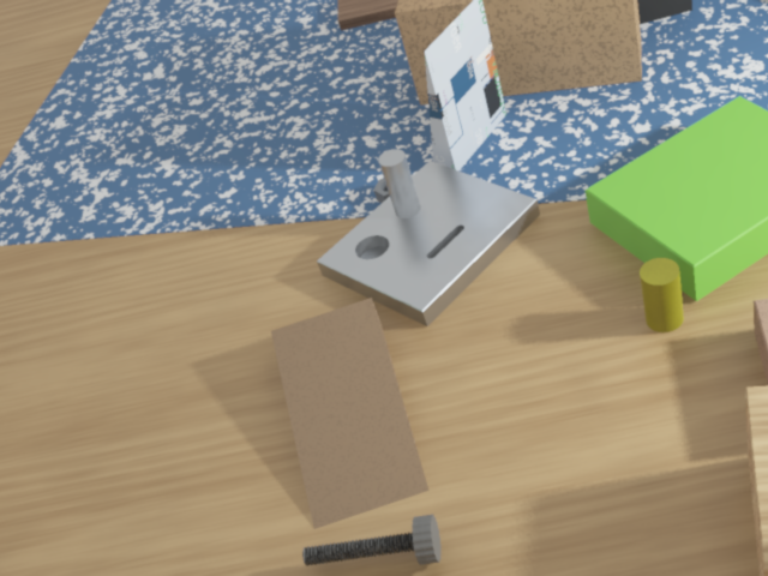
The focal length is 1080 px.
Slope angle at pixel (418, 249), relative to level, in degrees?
0
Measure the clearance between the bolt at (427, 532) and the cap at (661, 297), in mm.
138
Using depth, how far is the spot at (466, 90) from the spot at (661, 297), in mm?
189
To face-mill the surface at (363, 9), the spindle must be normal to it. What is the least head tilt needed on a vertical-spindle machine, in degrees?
1
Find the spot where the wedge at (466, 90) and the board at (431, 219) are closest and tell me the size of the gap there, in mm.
5
